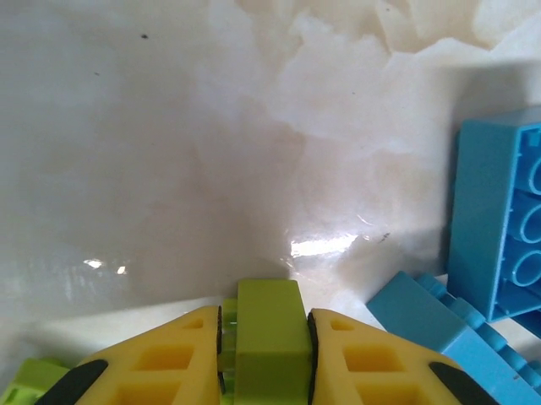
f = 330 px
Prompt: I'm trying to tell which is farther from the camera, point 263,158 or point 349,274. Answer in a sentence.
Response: The more distant is point 349,274.

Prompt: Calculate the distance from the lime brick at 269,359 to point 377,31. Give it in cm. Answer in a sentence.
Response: They're about 9.1 centimeters apart.

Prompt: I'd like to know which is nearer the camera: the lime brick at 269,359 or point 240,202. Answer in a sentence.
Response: The lime brick at 269,359 is the nearer one.

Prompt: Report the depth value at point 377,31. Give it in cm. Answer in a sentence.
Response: It's about 9.1 centimeters away.

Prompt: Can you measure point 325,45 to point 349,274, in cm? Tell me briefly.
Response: Approximately 7.4 centimeters.

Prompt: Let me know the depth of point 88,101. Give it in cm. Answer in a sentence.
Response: It's 8.1 centimeters away.

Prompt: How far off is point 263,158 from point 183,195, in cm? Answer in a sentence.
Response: It comes to 2.5 centimeters.

